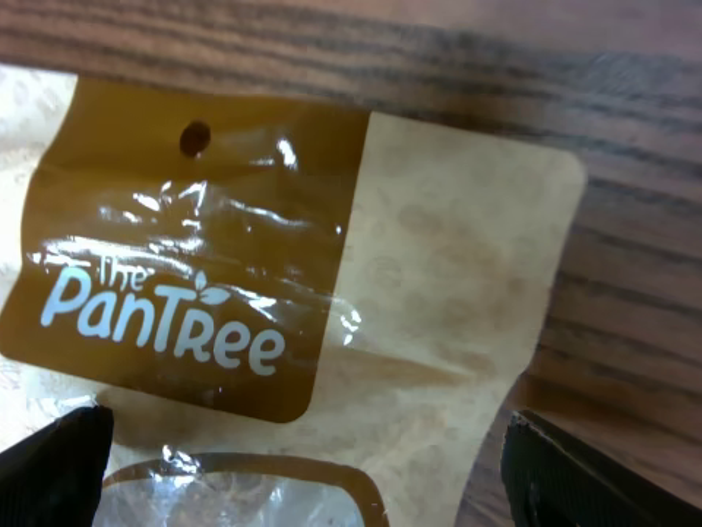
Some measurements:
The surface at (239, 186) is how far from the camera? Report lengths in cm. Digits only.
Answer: 10.1
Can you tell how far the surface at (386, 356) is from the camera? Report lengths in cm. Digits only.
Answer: 10.4
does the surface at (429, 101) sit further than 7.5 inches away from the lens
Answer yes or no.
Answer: no
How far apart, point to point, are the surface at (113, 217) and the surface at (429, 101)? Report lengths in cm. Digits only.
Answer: 7.4
